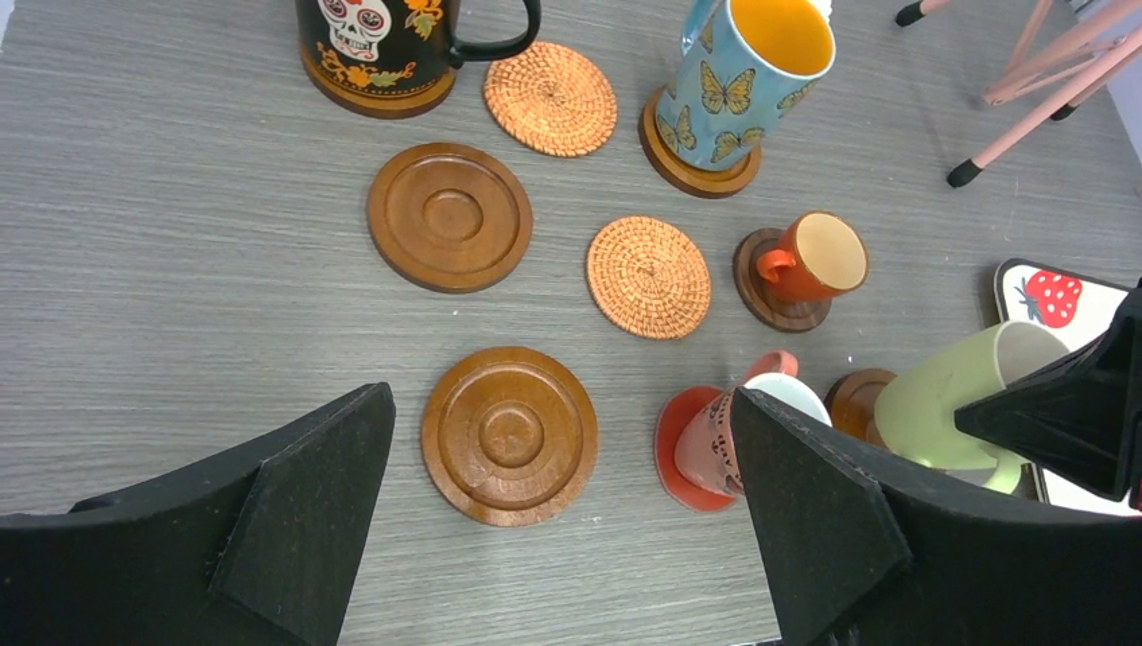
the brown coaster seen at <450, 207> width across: 10.8 cm
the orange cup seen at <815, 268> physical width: 7.1 cm
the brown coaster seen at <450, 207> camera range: 39.3 cm
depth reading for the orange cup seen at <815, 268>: 40.4 cm
